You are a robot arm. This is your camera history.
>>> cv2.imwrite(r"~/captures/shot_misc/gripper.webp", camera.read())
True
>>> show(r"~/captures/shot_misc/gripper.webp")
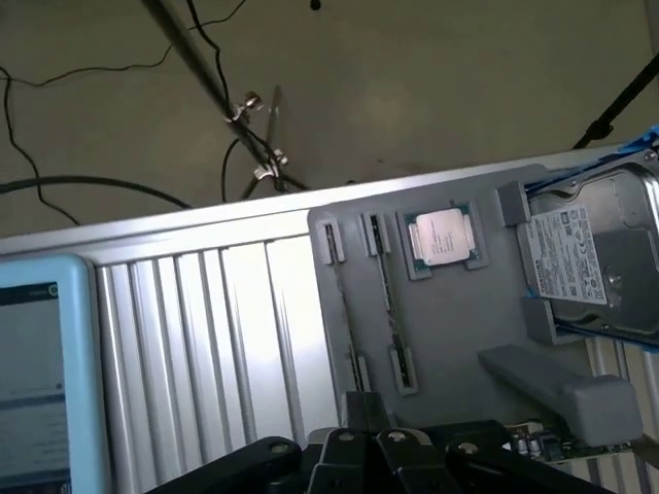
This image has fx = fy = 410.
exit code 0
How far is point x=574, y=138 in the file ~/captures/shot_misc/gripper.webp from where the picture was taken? 120.0 cm
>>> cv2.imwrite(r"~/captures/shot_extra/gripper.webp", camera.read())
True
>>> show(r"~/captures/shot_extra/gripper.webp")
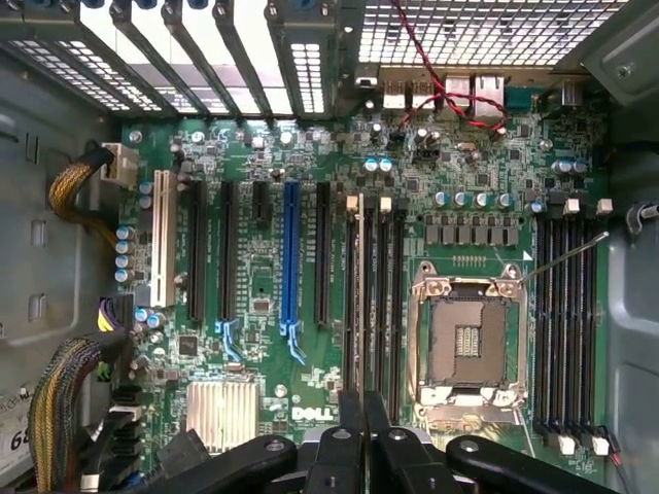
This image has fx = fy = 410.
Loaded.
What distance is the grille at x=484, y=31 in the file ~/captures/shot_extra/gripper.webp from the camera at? 19.4 cm
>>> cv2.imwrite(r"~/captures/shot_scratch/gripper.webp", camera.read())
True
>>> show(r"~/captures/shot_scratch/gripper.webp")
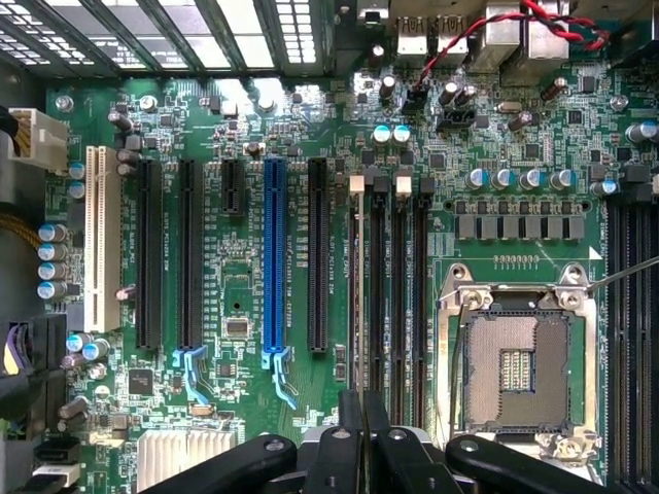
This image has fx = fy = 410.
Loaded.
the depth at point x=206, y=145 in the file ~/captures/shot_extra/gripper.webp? 26.8 cm
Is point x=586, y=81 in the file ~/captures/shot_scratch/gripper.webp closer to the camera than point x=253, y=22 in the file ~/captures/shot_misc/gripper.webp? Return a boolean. True
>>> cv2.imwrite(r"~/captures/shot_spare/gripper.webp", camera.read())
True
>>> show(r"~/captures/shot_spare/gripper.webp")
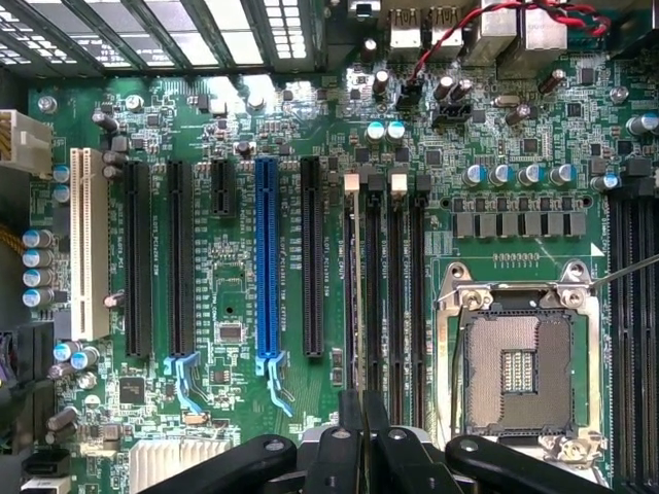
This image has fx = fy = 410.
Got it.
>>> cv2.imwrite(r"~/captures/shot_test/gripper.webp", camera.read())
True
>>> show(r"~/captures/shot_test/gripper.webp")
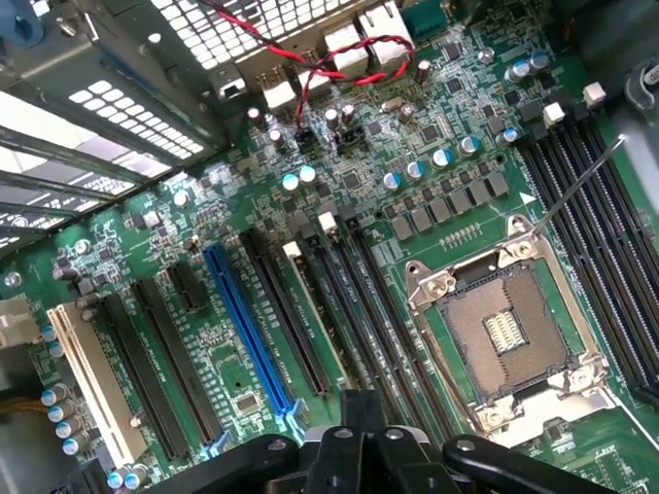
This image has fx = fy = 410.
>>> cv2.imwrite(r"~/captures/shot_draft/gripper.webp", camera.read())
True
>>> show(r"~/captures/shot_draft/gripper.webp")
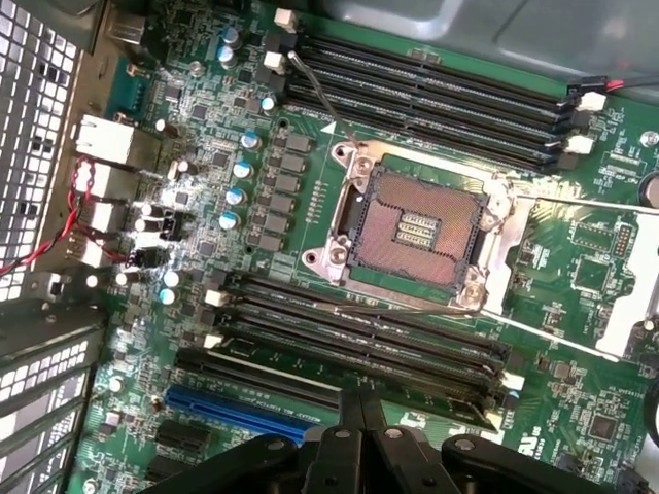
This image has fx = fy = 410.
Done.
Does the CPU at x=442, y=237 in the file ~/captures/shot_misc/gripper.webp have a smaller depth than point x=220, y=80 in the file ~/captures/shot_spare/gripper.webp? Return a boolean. False
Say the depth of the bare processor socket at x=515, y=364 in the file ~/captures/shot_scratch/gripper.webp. 19.3 cm
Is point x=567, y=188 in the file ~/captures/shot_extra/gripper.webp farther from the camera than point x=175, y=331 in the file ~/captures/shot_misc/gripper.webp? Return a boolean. False
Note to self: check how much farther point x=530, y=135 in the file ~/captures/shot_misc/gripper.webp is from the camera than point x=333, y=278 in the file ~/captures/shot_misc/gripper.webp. 86.7 cm
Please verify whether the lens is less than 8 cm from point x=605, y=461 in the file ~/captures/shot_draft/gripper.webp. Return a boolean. False
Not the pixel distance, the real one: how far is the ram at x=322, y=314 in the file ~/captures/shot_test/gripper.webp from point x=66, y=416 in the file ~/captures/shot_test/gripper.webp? 14.3 cm
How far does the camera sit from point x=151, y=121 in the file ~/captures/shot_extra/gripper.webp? 26.8 cm
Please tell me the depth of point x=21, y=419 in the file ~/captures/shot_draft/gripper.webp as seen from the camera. 17.0 cm
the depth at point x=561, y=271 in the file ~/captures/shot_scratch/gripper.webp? 19.4 cm
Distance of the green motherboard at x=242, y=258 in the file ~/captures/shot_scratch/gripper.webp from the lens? 19.8 cm
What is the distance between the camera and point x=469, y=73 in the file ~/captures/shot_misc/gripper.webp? 121.5 cm
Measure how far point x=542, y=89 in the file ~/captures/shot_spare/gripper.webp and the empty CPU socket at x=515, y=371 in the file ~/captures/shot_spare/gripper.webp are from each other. 13.3 cm
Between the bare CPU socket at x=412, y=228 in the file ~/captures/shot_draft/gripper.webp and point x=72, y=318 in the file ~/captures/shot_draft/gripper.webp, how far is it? 17.4 cm
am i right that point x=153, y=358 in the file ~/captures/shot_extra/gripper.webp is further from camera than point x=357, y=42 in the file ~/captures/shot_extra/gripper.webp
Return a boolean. True
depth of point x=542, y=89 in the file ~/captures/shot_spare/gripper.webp 18.8 cm
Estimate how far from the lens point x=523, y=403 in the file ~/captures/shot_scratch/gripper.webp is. 19.3 cm
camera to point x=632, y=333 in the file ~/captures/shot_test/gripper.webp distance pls 19.6 cm
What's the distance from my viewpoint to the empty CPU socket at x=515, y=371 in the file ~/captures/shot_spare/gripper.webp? 18.8 cm
